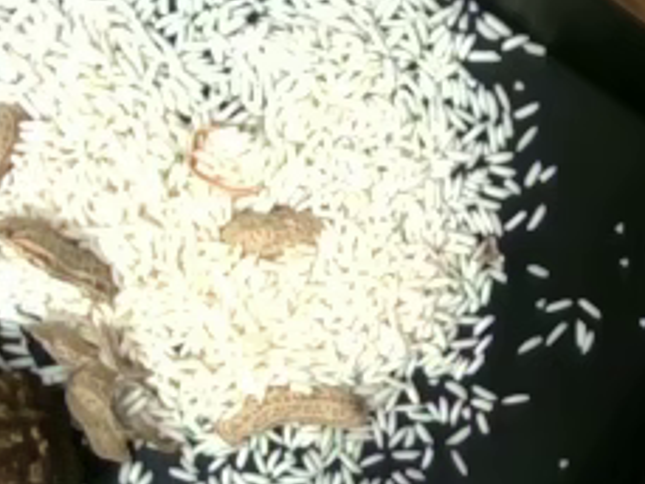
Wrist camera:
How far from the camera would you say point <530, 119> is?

Approximately 20.2 cm.

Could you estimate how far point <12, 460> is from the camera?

Approximately 19.7 cm.

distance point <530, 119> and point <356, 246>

Approximately 4.8 cm.

